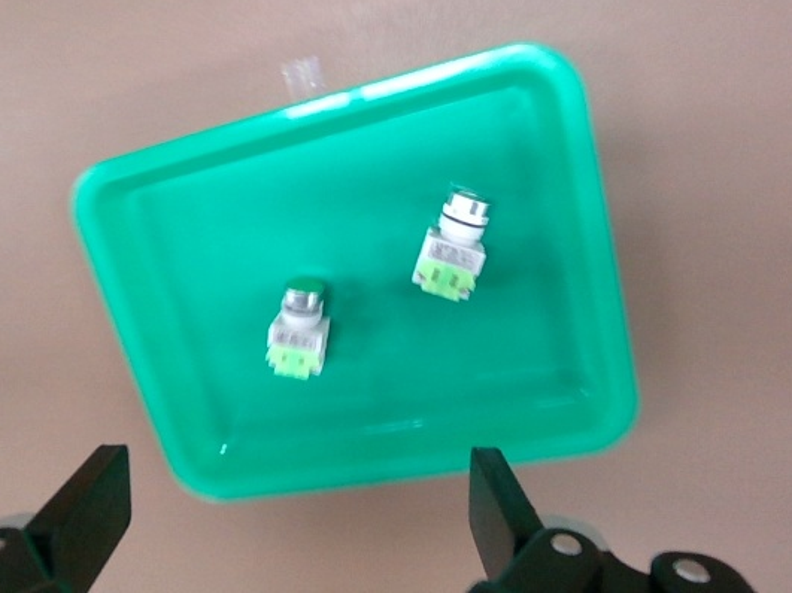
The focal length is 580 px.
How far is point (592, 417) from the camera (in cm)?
38.3
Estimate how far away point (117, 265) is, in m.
0.40
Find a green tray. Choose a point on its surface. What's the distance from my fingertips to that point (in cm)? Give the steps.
Where the fingertips would meet: at (302, 460), depth ~ 16.4 cm
Green tray: at (187, 265), depth ~ 42.8 cm
Forward = object depth - fingertip depth = 42.8 - 16.4 = 26.4 cm
Right of the fingertips ~ -10.2 cm
Down from the fingertips ~ -4.4 cm
Total distance = sqrt(forward**2 + right**2 + down**2) = sqrt(26.4**2 + (-10.2)**2 + (-4.4)**2) = 28.6 cm
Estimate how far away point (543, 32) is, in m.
0.34
